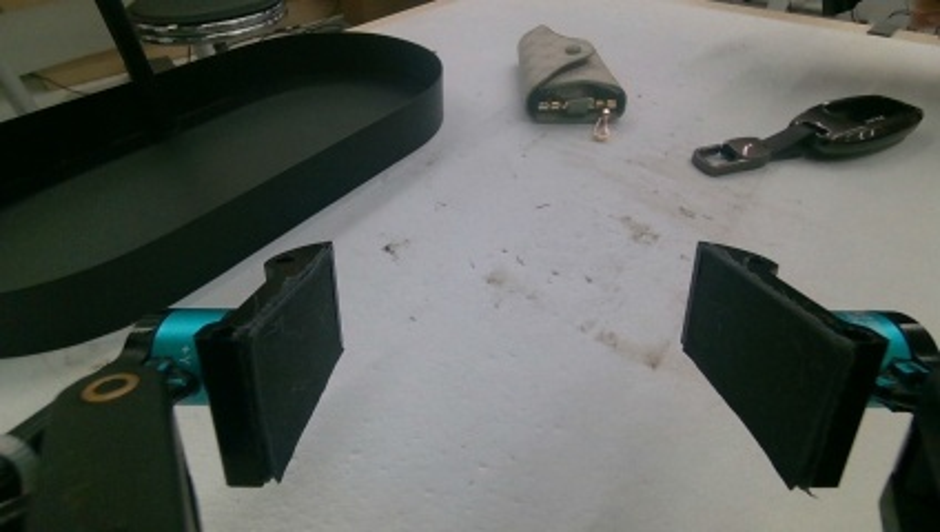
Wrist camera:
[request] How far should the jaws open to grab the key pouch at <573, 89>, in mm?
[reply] 51 millimetres.
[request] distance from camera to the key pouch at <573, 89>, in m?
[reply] 0.294 metres.
